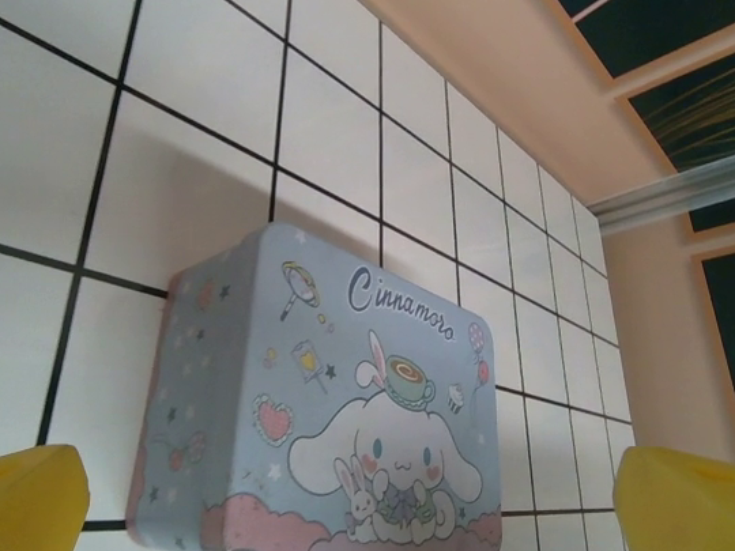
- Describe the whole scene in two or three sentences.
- A pastel blue and pink container decorated with a white, long-eared cartoon character stands on a surface of white square tiles with dark lines between them. Yellow gripper fingers show at the lower left and lower right edges of the photo. In the upper right, beyond the tiles, there is a peach-coloured area with dark panels and a pale grey bar.
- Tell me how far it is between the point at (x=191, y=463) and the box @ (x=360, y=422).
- 6.8cm.
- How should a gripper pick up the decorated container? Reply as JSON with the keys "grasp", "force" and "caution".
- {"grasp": "close the fingers on two opposite sides of the container, near its middle", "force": "gentle but firm", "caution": "keep it level while lifting, since it may open or have something inside"}
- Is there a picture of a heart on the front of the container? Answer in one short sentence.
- Yes, there is a heart on its front.
